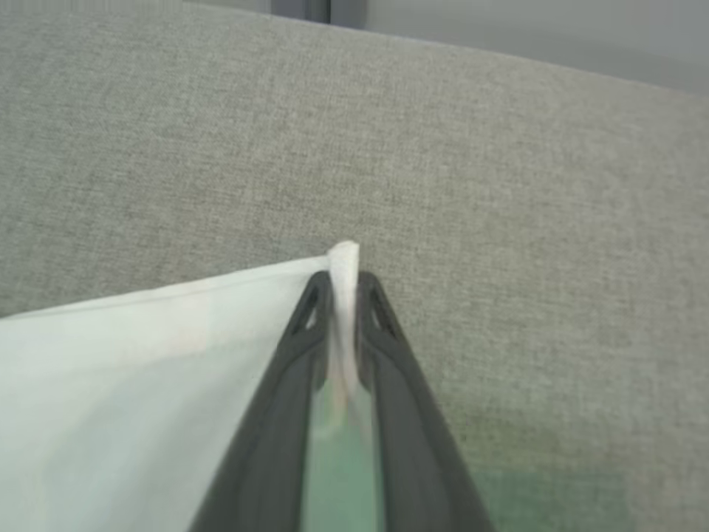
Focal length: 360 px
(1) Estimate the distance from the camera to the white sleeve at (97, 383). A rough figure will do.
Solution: approx. 9 cm
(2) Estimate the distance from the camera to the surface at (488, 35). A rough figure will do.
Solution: approx. 39 cm
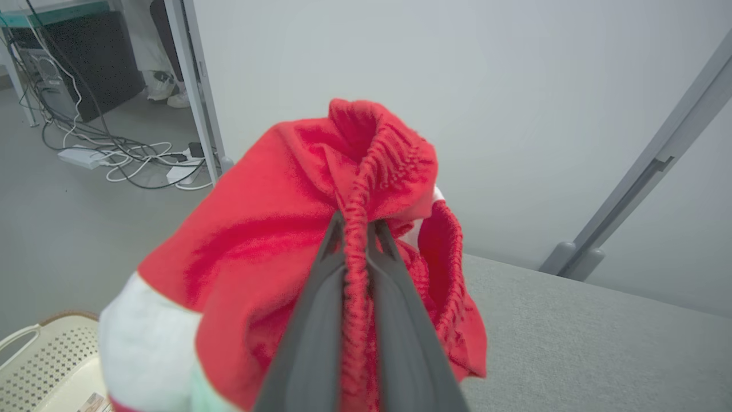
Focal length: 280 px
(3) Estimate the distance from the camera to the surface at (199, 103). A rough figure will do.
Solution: approx. 89 cm
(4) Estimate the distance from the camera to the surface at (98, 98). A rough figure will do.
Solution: approx. 145 cm
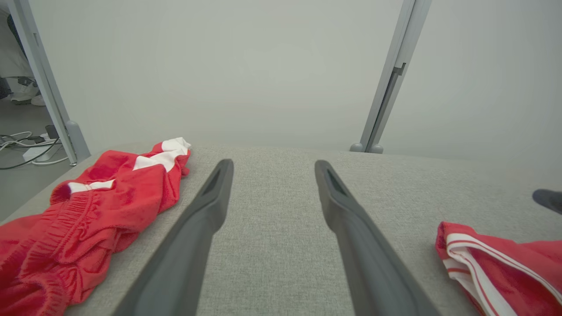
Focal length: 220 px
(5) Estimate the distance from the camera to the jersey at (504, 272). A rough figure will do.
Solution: approx. 17 cm
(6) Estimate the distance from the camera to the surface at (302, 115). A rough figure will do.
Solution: approx. 67 cm
